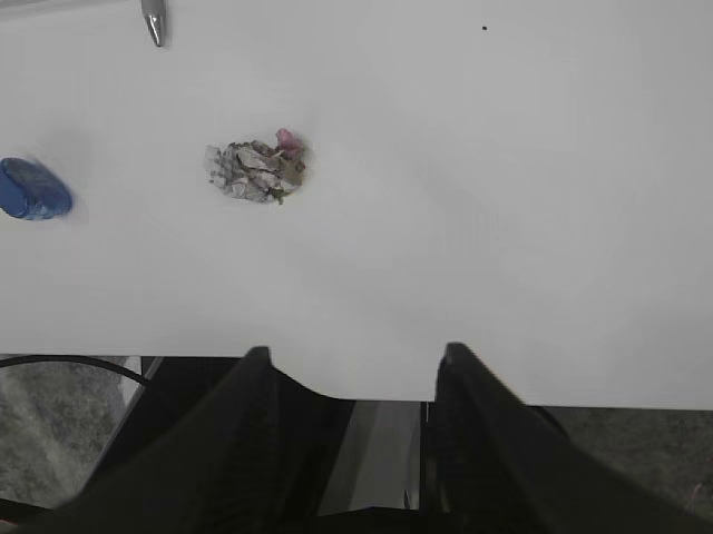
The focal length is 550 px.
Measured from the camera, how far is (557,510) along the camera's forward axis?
0.063 meters

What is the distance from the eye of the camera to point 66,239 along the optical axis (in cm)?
34.0

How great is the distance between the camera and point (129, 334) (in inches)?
13.45

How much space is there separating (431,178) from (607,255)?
0.103 meters

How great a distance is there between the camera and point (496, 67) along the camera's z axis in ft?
0.959

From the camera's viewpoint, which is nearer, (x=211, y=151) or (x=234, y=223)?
(x=211, y=151)

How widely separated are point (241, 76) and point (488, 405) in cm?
27.0

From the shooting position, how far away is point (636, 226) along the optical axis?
0.955 feet

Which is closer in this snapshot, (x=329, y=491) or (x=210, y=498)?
(x=210, y=498)

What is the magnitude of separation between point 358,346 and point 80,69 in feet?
0.762

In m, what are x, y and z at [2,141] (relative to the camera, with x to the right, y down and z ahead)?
(-0.219, -0.064, 0.339)

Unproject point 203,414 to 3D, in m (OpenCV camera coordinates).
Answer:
(-0.025, 0.027, 0.088)

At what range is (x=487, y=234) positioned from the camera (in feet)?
0.994

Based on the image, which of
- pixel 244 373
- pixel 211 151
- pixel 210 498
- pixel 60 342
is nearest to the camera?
pixel 210 498

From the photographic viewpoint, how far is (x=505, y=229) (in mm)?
301

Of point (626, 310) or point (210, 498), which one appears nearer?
point (210, 498)

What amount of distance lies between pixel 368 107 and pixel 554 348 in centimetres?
16.9

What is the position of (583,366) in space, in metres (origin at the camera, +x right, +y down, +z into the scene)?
(0.124, 0.067, 0.303)

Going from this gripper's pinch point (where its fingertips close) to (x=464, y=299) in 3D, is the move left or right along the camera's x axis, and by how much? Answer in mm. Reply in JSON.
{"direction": "right", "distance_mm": 61}

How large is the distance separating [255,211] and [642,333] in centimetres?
22.5

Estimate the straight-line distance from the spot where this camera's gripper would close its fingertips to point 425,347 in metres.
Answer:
0.201

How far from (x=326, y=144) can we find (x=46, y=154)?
0.174 meters

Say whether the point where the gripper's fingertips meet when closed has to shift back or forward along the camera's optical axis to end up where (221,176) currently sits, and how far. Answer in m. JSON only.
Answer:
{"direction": "forward", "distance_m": 0.177}

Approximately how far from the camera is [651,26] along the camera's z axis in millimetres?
279

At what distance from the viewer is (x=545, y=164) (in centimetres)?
29.4

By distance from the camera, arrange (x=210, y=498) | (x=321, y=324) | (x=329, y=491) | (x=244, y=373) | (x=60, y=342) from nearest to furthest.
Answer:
(x=210, y=498), (x=244, y=373), (x=321, y=324), (x=60, y=342), (x=329, y=491)

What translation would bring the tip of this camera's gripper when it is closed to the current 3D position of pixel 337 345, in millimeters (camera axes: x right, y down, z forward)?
(-12, 33, 202)
